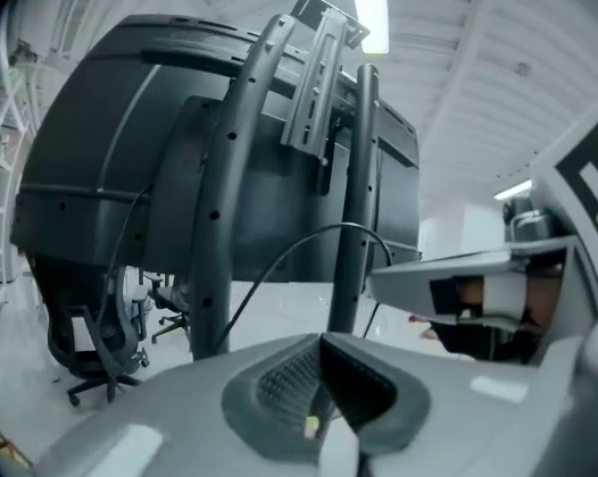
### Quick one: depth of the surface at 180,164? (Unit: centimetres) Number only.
22.5

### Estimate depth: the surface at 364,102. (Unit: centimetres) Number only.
27.1

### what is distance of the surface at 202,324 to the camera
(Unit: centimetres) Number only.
16.4

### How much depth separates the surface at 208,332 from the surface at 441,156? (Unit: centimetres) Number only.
195.5

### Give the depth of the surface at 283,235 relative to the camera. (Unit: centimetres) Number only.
29.6

